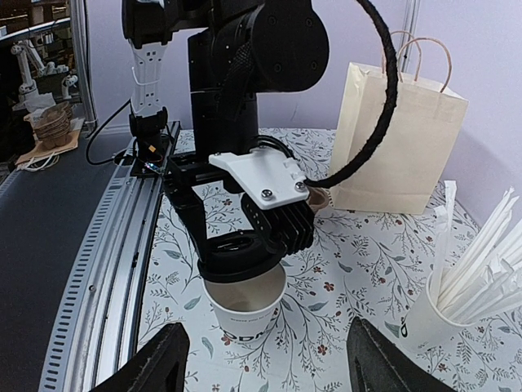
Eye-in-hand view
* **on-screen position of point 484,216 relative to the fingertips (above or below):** above
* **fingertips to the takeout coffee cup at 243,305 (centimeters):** 19.0
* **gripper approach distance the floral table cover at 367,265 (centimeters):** 27.8
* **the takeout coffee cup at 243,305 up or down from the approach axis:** down
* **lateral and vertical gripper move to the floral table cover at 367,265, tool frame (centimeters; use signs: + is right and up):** (17.6, -20.6)
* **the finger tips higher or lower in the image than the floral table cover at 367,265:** lower
